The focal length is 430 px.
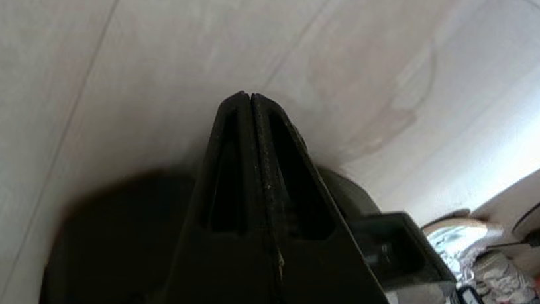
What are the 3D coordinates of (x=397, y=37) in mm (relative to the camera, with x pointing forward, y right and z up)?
(506, 144, 131)

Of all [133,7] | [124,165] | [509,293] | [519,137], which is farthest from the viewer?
[509,293]

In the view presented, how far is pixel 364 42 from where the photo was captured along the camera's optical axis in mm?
494

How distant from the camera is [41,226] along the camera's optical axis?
22.27 inches

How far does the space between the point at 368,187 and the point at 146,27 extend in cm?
50.4

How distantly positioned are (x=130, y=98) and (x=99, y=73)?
0.154ft

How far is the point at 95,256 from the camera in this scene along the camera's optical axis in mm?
466

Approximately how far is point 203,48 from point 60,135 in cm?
18.9

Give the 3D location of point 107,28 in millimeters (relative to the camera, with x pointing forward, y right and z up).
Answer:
(375, -150, 114)

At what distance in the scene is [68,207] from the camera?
554 mm

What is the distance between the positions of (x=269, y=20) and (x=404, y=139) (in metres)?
0.343

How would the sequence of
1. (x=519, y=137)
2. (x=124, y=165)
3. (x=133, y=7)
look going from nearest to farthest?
(x=133, y=7) < (x=124, y=165) < (x=519, y=137)

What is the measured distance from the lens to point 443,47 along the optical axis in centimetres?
54.4

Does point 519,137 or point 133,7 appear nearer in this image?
point 133,7

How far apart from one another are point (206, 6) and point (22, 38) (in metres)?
0.169

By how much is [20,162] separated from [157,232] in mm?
179

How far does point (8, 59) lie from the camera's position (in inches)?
14.33

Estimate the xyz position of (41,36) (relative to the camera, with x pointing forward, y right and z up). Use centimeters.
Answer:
(35.9, -20.5, 10.4)

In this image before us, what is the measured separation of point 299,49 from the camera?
0.471 m

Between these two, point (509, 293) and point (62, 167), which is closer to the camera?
point (62, 167)

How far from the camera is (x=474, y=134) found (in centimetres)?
73.4

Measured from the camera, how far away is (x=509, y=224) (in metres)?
1.116
